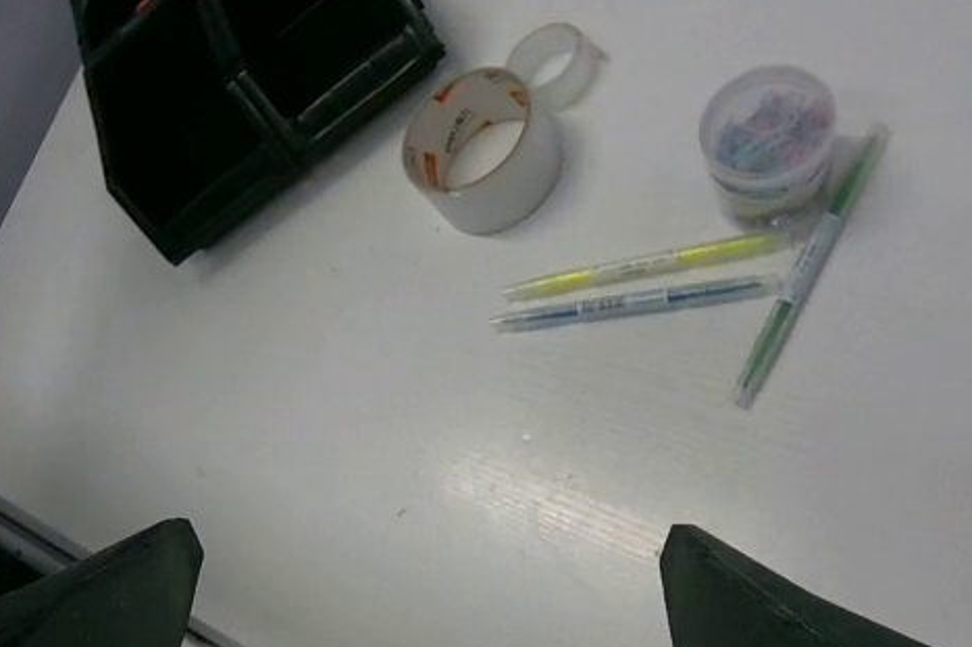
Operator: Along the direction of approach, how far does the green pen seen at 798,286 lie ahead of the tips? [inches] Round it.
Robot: 9 inches.
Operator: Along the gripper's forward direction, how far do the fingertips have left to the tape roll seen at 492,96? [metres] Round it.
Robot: 0.39 metres.
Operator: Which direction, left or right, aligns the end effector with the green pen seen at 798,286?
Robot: Right.
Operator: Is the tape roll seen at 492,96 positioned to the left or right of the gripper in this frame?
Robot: Right.
